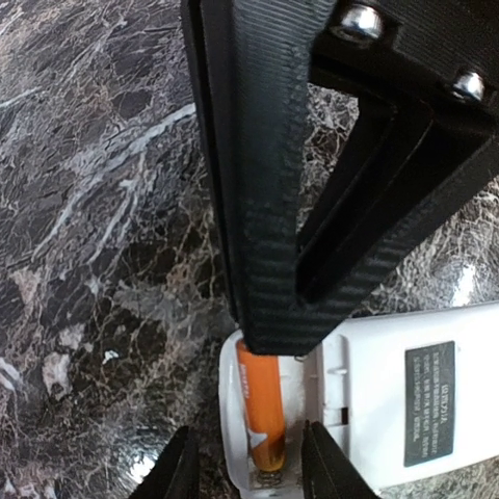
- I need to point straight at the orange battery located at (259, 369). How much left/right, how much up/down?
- Right: 0.2 centimeters / up: 2.3 centimeters
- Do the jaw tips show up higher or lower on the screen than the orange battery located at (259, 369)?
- Lower
